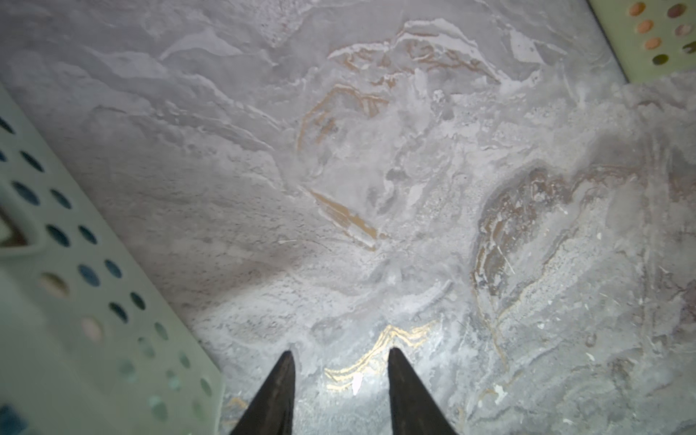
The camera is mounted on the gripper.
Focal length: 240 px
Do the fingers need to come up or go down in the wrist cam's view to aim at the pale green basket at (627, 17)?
up
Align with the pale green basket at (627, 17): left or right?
right
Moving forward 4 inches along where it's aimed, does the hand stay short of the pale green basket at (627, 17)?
yes
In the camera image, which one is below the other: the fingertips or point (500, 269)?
the fingertips
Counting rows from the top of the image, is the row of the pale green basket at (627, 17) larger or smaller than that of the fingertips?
smaller
